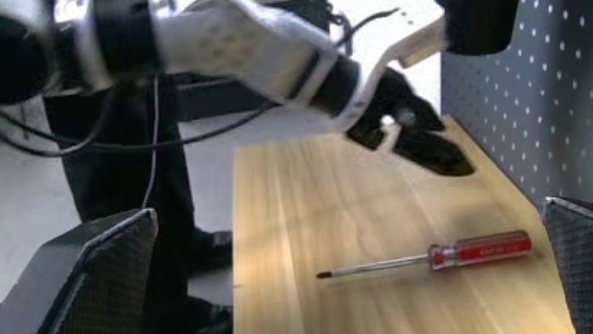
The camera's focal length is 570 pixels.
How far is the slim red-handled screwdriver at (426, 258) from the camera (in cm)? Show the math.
True span ≈ 17.3 cm
Opposite edges: (317, 277), (530, 241)
Apparent span = √((530 - 317)² + (277 - 241)²) = 216 px
Distance from the camera = focal length × true span / apparent span = 570 × 17.3 / 216 = 45.7 cm
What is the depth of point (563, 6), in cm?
42.0
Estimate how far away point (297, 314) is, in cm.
42.1
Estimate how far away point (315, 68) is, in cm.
40.6
